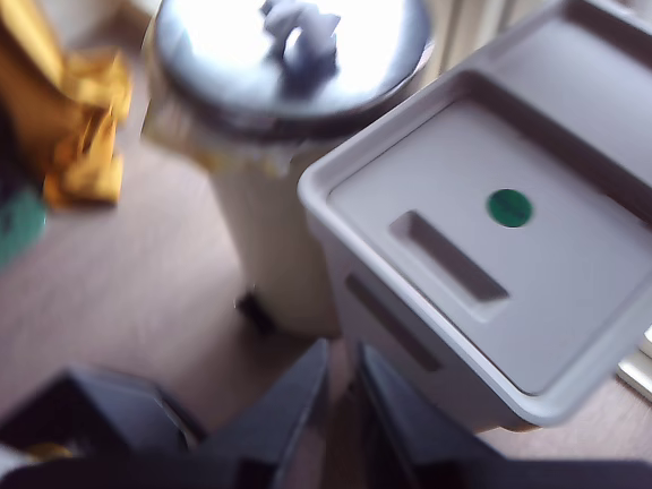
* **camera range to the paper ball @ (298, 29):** 50.8 cm
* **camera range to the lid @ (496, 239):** 39.9 cm
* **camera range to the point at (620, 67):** 48.0 cm
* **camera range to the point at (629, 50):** 48.7 cm
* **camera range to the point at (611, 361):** 34.6 cm
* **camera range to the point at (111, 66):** 138.2 cm
